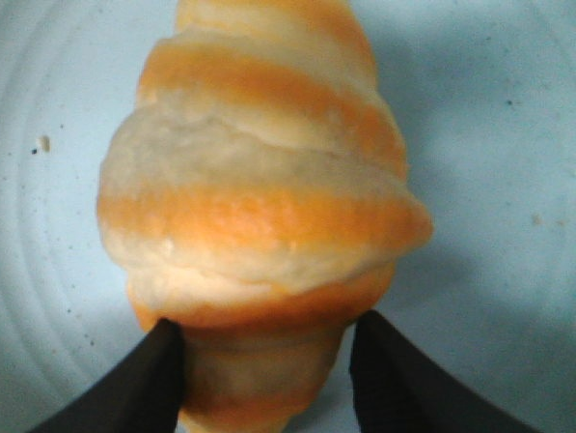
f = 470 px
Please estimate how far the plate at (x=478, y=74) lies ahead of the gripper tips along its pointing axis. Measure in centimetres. 5.1 centimetres
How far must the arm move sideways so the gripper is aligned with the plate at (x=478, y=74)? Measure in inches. 2.5 inches to the right
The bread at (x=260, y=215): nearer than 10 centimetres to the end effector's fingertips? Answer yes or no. Yes
